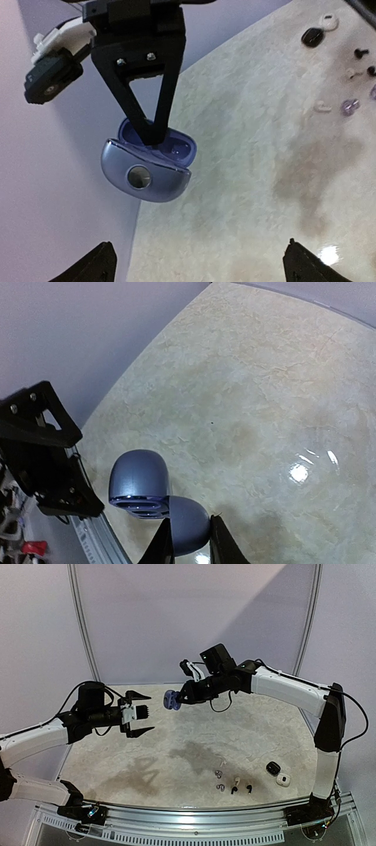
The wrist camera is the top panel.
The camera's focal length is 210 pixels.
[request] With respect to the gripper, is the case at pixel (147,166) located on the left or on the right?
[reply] Left.
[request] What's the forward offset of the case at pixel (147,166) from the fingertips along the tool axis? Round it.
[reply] 0.05 meters.
